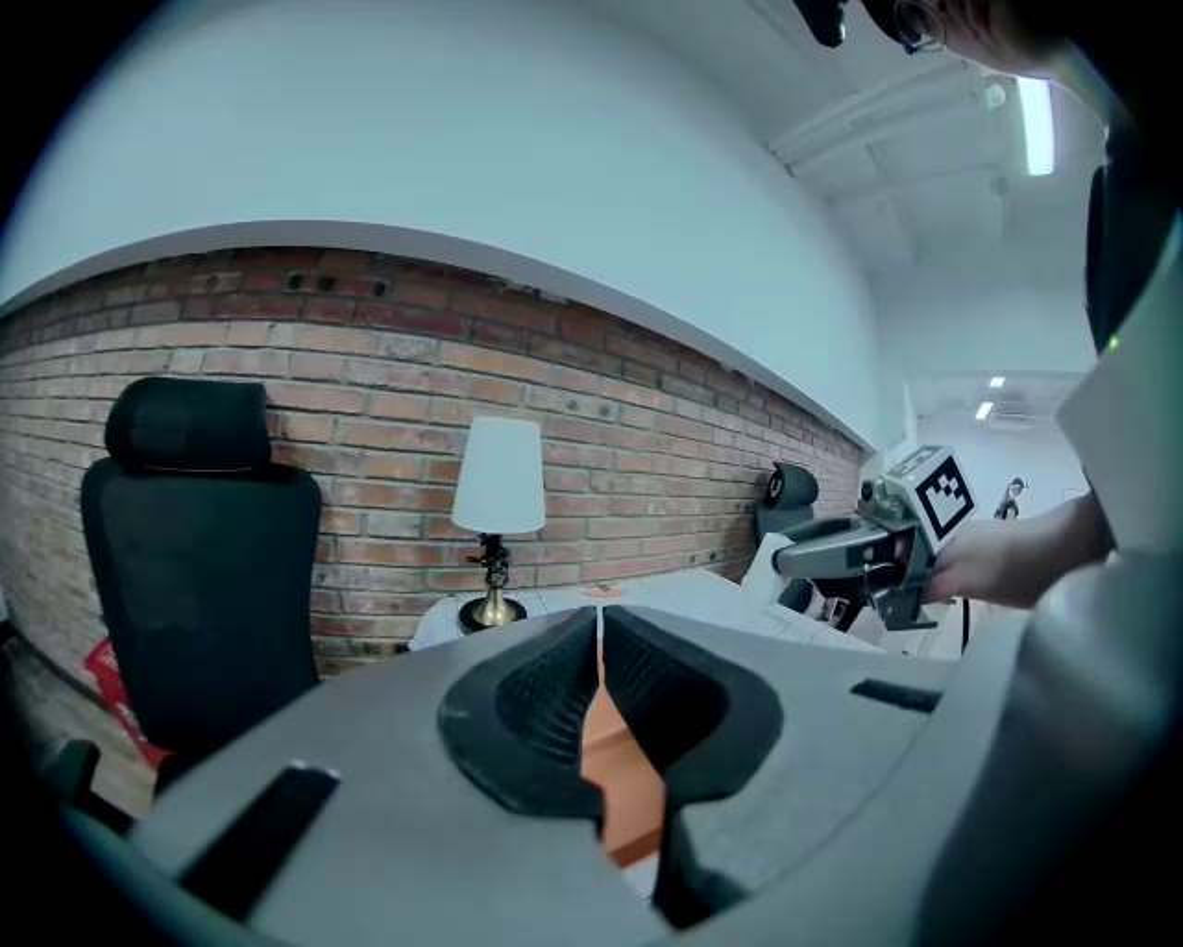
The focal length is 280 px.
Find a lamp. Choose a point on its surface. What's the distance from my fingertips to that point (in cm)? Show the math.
Where the fingertips would meet: at (614, 599), depth ≈ 11.0 cm
Lamp: at (500, 491), depth ≈ 41.3 cm
Ahead = object depth - fingertip depth = 41.3 - 11.0 = 30.3 cm
Right of the fingertips ≈ -15.2 cm
Down from the fingertips ≈ -2.2 cm
Distance = √(ahead² + right² + down²) = √(30.3² + (-15.2)² + (-2.2)²) = 34.0 cm
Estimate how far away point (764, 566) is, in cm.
23.7
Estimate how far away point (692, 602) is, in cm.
66.3
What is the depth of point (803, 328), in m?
0.899
